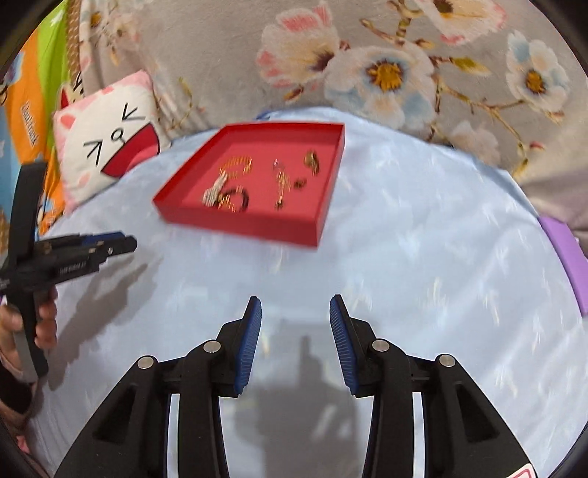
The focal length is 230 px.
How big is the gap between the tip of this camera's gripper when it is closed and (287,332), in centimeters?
7.4

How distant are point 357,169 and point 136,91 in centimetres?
65.4

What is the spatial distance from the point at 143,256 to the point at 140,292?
64mm

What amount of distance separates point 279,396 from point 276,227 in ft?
0.548

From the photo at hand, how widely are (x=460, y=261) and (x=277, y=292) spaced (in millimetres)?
220

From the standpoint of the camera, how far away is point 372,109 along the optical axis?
37.2 cm

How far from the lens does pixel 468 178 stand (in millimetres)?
291

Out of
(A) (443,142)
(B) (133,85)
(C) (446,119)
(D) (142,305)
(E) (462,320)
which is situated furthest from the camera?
(B) (133,85)

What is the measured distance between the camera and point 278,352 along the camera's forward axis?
0.585 ft

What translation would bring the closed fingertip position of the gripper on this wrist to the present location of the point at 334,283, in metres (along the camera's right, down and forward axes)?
(0.039, 0.000, 0.095)

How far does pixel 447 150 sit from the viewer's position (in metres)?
0.344

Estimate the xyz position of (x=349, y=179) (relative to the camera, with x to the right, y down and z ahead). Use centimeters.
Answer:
(8.5, -10.6, 33.8)

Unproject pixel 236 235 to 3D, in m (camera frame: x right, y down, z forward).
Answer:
(-0.075, -0.015, 0.279)

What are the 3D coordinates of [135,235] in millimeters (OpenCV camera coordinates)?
(-256, -19, 299)

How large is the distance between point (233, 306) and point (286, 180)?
0.211 metres

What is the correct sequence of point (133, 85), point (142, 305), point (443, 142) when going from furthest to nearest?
1. point (133, 85)
2. point (443, 142)
3. point (142, 305)

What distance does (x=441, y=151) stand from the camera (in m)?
0.339

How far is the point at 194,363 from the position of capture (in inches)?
2.56

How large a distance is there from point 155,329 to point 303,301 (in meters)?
0.158

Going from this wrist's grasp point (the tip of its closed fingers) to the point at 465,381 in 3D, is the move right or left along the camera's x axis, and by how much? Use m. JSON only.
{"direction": "right", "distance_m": 0.059}

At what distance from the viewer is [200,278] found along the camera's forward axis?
23.8 cm

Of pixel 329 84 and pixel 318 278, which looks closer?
pixel 318 278

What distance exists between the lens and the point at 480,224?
25.5 centimetres

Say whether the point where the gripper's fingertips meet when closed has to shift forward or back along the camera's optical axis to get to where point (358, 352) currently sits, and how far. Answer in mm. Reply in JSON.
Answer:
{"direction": "back", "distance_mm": 53}

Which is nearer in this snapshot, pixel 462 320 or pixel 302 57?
pixel 462 320

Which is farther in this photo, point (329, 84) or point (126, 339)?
point (329, 84)

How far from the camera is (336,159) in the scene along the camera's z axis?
0.988ft
